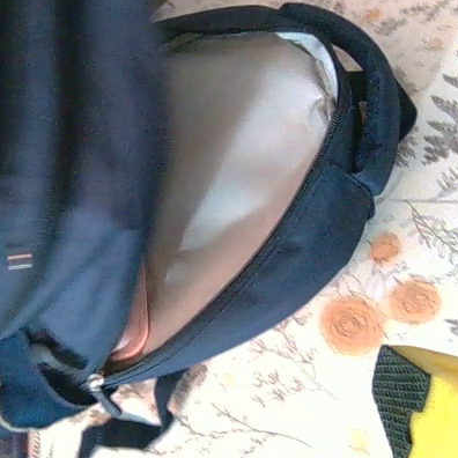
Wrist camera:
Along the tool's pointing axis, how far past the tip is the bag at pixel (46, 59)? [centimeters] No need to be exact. Roughly 15 cm.
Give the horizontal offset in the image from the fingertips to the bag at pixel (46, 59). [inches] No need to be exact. For the bag at pixel (46, 59): 2 in left.
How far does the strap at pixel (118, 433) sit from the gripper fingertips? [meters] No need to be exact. Distance is 0.30 m.
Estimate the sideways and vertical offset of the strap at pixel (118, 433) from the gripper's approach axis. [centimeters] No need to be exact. It's 4 cm left and 24 cm down in the gripper's frame.
